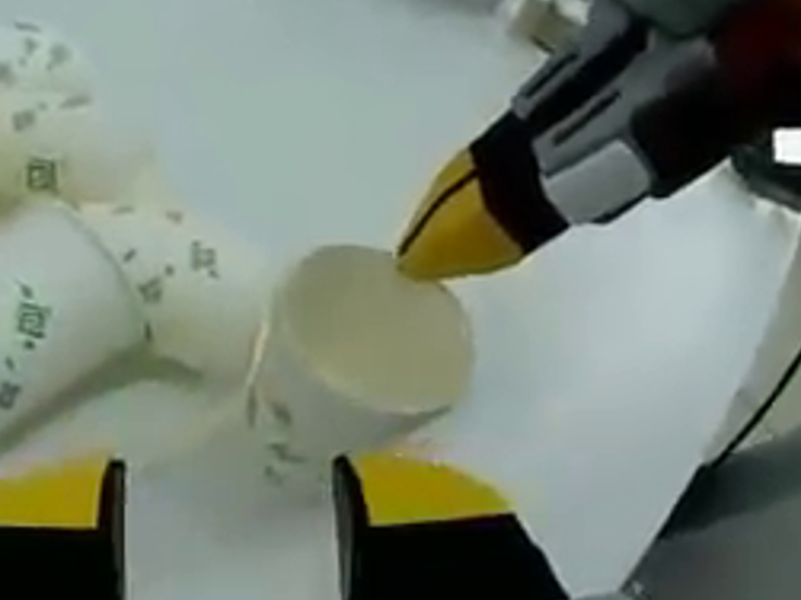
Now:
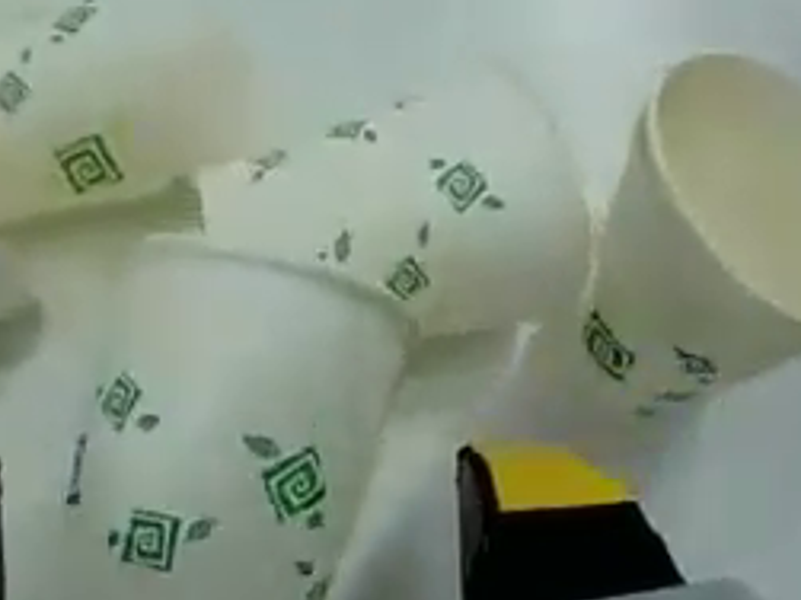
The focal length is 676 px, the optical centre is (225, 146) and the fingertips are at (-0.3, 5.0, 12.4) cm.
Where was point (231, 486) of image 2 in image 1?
[5, 302]
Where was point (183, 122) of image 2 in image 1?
[98, 176]
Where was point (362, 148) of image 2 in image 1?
[171, 225]
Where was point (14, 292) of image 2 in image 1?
out of view
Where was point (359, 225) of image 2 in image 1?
[141, 251]
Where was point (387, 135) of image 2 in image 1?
[185, 223]
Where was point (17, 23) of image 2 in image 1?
[49, 90]
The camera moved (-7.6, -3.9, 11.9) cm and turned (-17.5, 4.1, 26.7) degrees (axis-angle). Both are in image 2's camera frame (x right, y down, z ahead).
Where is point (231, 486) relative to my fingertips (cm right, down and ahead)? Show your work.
Same point in image 1: (5, 302)
Lens distortion: significant, but it mostly cancels in the depth
With the camera's turn undone = (5, 302) rotated by (17.5, -4.1, -26.7) degrees = (8, 192)
Parallax in y = 192 − 486 = -294 px
Pixels from centre = 192 − 146 = 46 px
Depth = (focal length × move down − pixels from centre × move ahead) ÷ parallax = (676 × (-3.9) − 46 × 11.9) ÷ (-294) = (-2636.4 − 547.4) ÷ (-294) = -3183.8 ÷ (-294) = 10.8 cm
Right of the camera ≈ 0.1 cm
Down from the camera ≈ 5.9 cm
Offset = (right, down, depth) − fingertips = (0.1, 5.9, 10.8) − (-0.3, 5.0, 12.4) = (0.4, 0.9, -1.6) cm
Is that point where the fingertips would close? yes
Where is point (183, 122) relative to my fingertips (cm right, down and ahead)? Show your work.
Same point in image 1: (98, 176)
Lens distortion: small
With the camera's turn undone = (98, 176) rotated by (17.5, -4.1, -26.7) degrees = (25, 41)
Parallax in x = 25 − 183 = -158 px
Pixels from centre = 25 − 225 = -200 px
Depth = (focal length × move right − pixels from centre × move ahead) ÷ parallax = (676 × (-7.6) − (-200) × 11.9) ÷ (-158) = (-5137.6 − (-2380)) ÷ (-158) = -2757.6 ÷ (-158) = 17.5 cm
Right of the camera = (x − centre x) × depth ÷ focal length = (183 − 225) × 17.5 ÷ 676 = -1.1 cm
Down from the camera = (y − centre y) × depth ÷ focal length = (122 − 146) × 17.5 ÷ 676 = -0.6 cm
Offset = (right, down, depth) − fingertips = (-1.1, -0.6, 17.5) − (-0.3, 5.0, 12.4) = (-0.8, -5.6, 5.1) cm
Is that point where the fingertips would close? no
